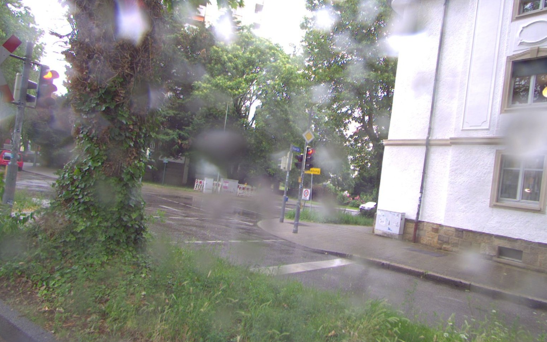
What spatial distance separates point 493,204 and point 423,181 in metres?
2.68

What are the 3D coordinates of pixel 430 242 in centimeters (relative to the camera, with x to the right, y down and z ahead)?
(585, 257, 1252)

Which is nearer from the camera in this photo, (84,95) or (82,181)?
(82,181)

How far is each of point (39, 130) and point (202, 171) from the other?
18.1 metres

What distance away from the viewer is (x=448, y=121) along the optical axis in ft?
41.7

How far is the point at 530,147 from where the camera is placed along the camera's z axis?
33.6 ft

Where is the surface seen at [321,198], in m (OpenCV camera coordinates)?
(7.59, 4.14, 54.56)

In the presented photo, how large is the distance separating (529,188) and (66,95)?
127ft

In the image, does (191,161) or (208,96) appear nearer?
(208,96)

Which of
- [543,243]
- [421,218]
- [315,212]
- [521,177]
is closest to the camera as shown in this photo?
[543,243]

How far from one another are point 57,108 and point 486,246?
40.2 feet

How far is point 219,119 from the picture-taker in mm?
33810

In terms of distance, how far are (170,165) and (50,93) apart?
1686 inches

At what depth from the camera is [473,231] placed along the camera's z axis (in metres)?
11.1

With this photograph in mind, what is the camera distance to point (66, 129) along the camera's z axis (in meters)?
39.4

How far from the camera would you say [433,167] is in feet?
42.4

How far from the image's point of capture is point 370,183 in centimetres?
6623

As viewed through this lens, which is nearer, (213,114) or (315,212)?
(315,212)

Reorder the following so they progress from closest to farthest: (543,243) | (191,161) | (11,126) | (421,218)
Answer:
1. (11,126)
2. (543,243)
3. (421,218)
4. (191,161)

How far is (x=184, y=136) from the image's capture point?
32.9 m

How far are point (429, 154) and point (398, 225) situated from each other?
2.88m

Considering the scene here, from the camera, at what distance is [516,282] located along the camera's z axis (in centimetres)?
789

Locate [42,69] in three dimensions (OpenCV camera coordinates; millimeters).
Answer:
(-4502, -1905, 7341)
